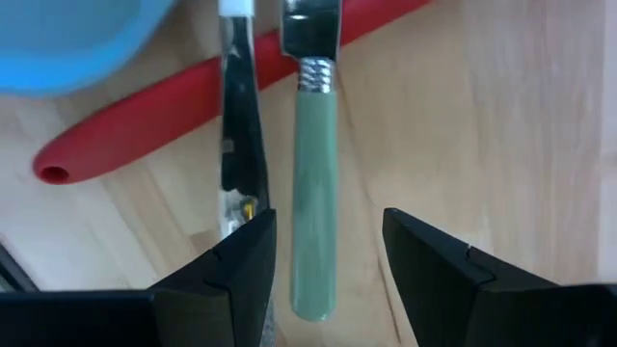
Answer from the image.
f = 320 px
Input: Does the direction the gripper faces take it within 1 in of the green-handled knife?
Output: Nope
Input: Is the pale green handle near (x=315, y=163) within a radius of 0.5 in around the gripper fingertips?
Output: Nope
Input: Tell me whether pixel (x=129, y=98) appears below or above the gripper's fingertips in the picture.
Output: Above
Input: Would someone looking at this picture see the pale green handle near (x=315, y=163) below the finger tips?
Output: Nope
